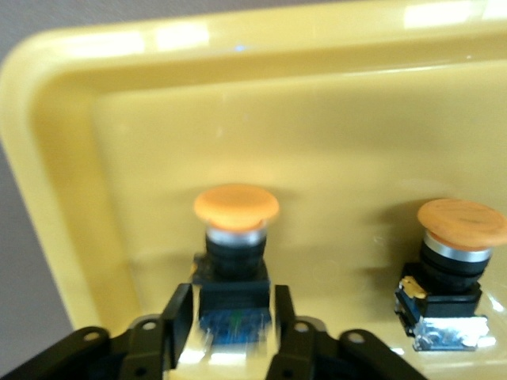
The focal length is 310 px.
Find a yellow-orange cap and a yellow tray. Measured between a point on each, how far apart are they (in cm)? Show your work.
Yellow-orange cap: pixel (231, 207), depth ≈ 14.7 cm
Yellow tray: pixel (361, 110), depth ≈ 15.0 cm
Gap across the image ≈ 7.9 cm
Depth gap = 15.0 - 14.7 = 0.3 cm
Straight-line distance = sqrt(gap across the image^2 + depth gap^2) = sqrt(7.9^2 + 0.3^2) = 7.9 cm
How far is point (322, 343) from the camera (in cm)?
11.2
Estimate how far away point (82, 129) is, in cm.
14.2
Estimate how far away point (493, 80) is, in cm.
14.5
